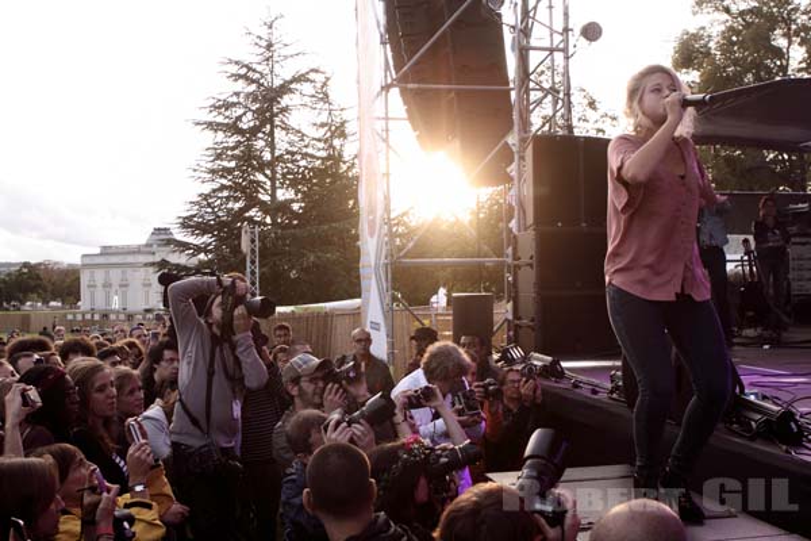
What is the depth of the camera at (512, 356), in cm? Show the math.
Endpoints: (496, 358), (526, 358)
Real size ≈ 24.6 cm
Apparent size = 526 − 496 = 30 px
Focal length ≈ 730 px
Distance = focal length × real size / apparent size = 730 × 24.6 / 30 = 598.6 cm
